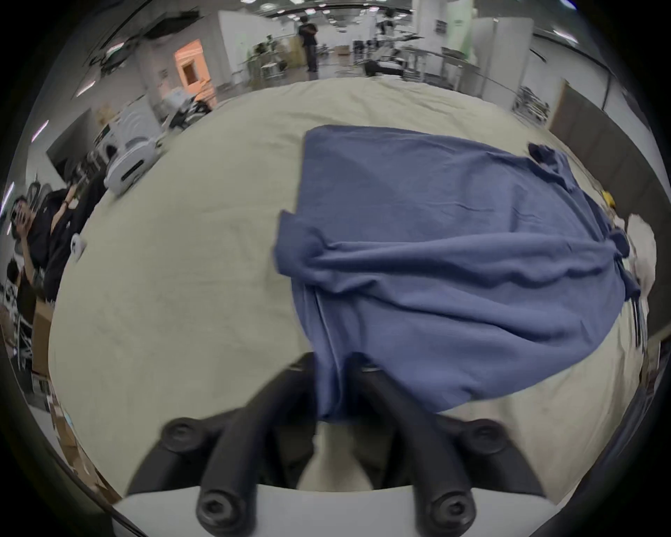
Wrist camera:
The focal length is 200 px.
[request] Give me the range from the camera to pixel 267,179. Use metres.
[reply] approximately 0.20 metres
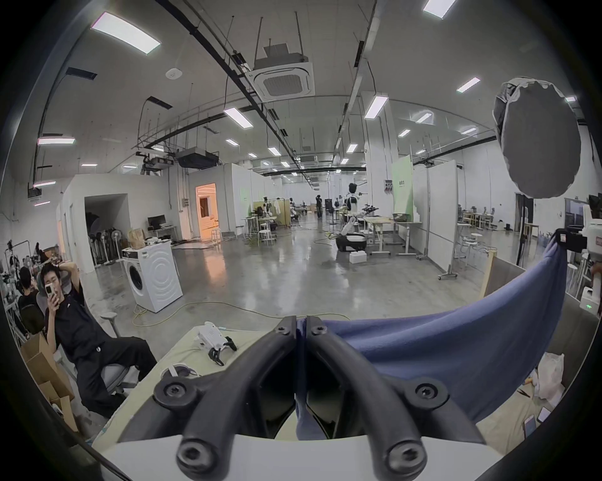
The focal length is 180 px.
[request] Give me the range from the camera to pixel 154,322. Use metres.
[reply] approximately 1.50 metres
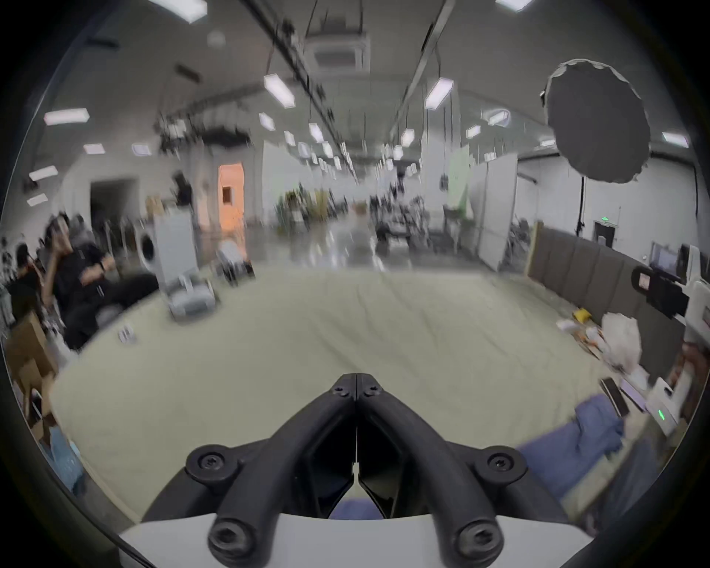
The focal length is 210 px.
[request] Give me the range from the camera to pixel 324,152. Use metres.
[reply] approximately 6.21 metres
